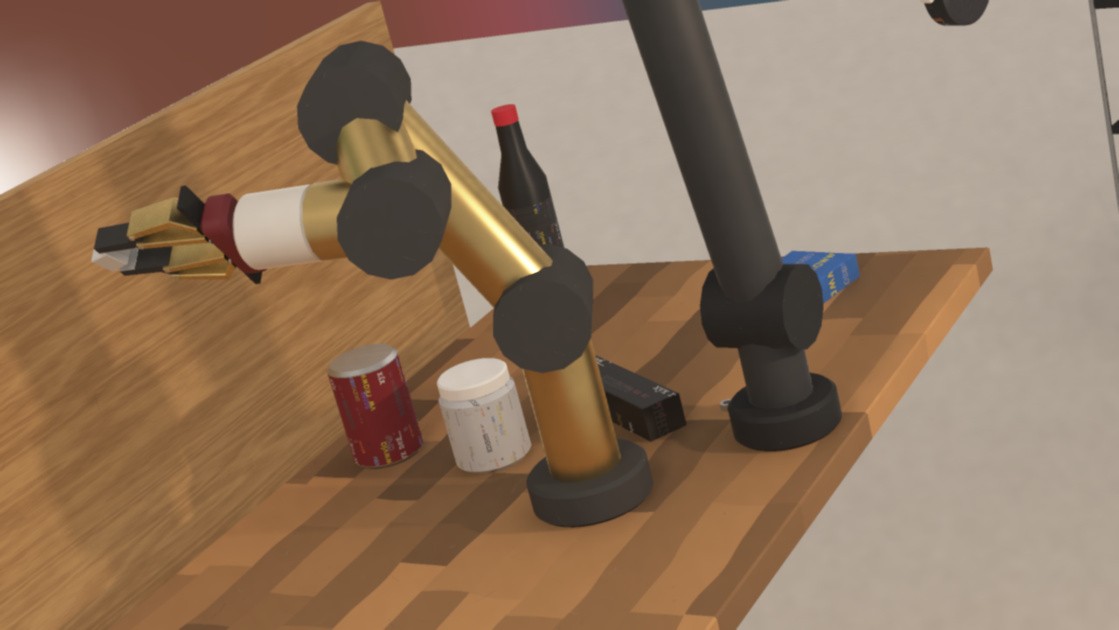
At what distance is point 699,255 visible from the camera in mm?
4502

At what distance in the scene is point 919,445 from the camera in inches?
130.29

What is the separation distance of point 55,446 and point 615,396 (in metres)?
0.556

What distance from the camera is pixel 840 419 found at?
174.7 centimetres

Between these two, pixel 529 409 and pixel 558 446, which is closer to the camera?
pixel 558 446

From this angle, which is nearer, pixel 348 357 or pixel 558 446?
pixel 558 446

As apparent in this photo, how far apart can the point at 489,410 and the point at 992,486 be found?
153.5cm

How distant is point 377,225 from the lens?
1515mm

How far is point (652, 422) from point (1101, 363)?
1.865 metres

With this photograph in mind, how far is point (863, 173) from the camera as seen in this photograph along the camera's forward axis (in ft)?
15.691

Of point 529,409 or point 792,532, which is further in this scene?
point 529,409

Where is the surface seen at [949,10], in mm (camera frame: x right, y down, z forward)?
(426, -332, 2048)

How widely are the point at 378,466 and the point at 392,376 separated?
3.76 inches

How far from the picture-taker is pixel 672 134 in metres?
1.623

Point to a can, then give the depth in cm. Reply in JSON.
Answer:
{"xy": [375, 406], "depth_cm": 188.1}

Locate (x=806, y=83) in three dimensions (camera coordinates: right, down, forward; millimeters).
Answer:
(752, -704, 5712)

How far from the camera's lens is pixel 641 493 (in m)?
1.689

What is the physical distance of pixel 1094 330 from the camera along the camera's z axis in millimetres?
3579
